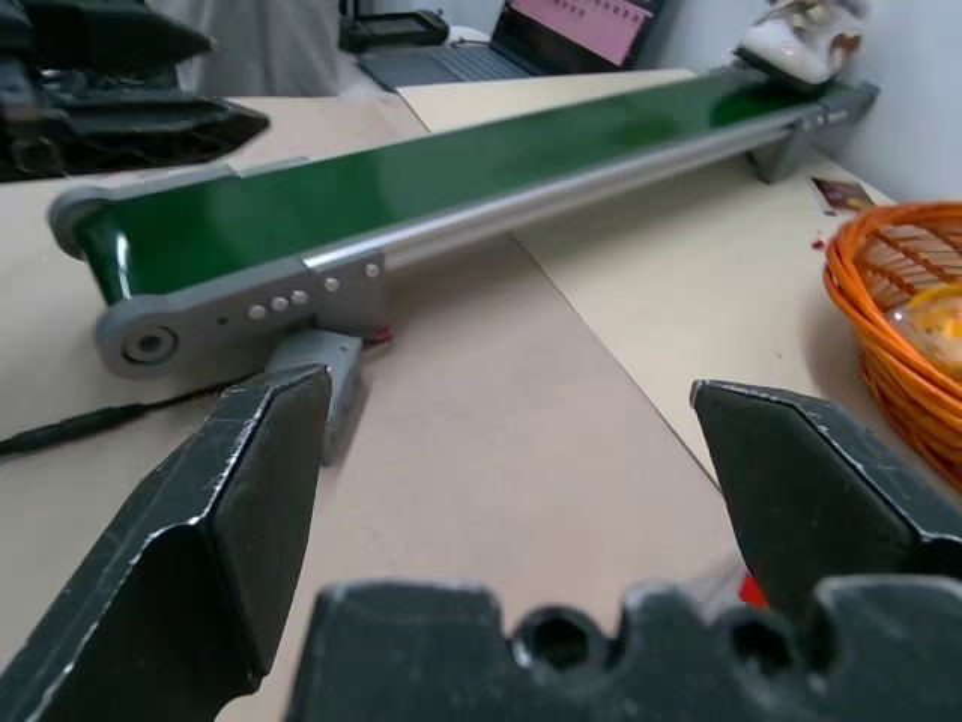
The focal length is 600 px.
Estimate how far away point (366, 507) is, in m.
0.27
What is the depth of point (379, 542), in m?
0.26
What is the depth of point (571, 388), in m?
0.34
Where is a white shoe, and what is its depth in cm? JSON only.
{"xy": [803, 41], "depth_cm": 51.1}
